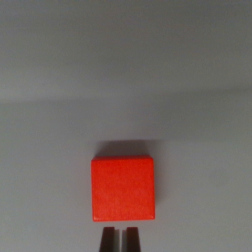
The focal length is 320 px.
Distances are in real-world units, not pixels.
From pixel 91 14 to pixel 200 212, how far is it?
0.557ft

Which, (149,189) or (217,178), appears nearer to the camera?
(149,189)

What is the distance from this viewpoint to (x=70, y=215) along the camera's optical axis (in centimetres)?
24.3

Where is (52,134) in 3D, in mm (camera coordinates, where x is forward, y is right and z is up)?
(241, -55, -6)

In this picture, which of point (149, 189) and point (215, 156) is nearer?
point (149, 189)

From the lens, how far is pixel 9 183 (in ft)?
0.790

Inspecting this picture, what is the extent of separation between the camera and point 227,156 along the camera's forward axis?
247 millimetres

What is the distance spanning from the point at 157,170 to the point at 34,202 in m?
0.097

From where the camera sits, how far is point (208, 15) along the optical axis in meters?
0.241

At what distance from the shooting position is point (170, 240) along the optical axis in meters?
0.247

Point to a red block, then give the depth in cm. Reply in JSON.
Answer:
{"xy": [123, 189], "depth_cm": 22.5}

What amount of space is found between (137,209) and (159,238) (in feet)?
0.128

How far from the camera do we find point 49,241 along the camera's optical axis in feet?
0.798

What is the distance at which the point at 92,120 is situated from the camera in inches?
9.51

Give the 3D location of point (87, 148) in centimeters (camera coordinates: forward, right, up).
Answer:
(24.2, -3.0, -1.7)

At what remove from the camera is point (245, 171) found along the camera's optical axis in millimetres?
247

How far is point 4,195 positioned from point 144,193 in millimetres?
106
